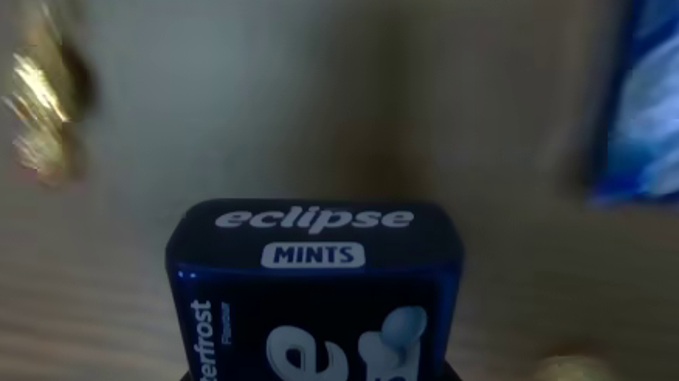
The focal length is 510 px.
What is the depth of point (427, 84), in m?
0.167
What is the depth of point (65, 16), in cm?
16.2
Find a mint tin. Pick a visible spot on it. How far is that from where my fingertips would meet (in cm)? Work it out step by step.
Where the fingertips would meet: at (333, 360), depth ≈ 9.9 cm
Mint tin: at (312, 308), depth ≈ 6.1 cm
Ahead = object depth - fingertip depth = 6.1 - 9.9 = -3.8 cm
Right of the fingertips ≈ -0.3 cm
Down from the fingertips ≈ -1.8 cm
Straight-line distance = sqrt(ahead^2 + right^2 + down^2) = sqrt((-3.8)^2 + (-0.3)^2 + (-1.8)^2) = 4.2 cm
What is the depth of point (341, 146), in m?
0.172
